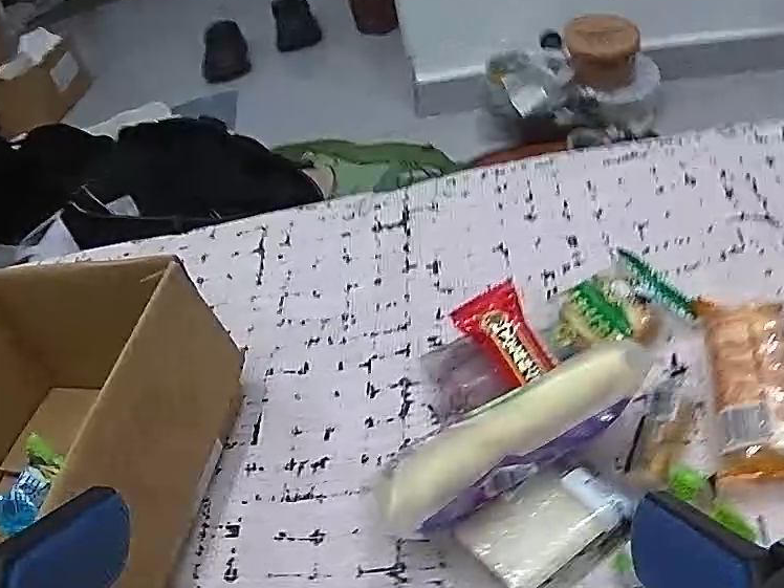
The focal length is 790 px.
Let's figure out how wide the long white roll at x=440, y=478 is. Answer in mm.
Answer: about 32 mm
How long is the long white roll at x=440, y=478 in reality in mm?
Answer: about 127 mm
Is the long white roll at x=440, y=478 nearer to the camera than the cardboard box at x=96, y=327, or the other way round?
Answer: the long white roll
